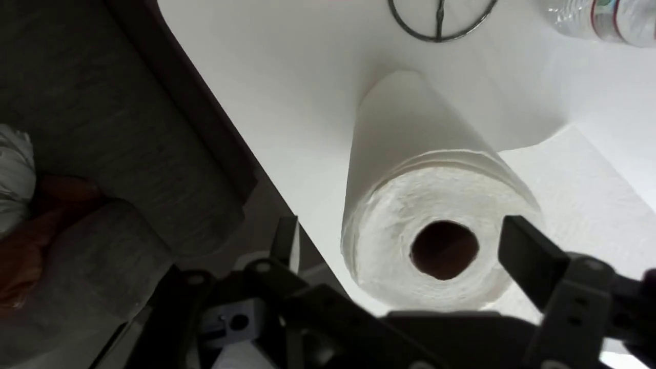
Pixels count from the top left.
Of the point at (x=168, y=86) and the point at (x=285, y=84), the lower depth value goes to the point at (x=285, y=84).
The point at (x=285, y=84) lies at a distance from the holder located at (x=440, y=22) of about 20.1 centimetres.
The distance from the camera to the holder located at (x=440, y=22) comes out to 43.5 centimetres.
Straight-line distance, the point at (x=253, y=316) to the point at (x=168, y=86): 105.4 centimetres.
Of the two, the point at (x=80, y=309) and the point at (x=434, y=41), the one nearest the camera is the point at (x=434, y=41).
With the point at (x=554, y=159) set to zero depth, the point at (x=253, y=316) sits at -38.7 centimetres.
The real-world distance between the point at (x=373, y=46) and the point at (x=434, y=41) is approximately 7.2 centimetres.
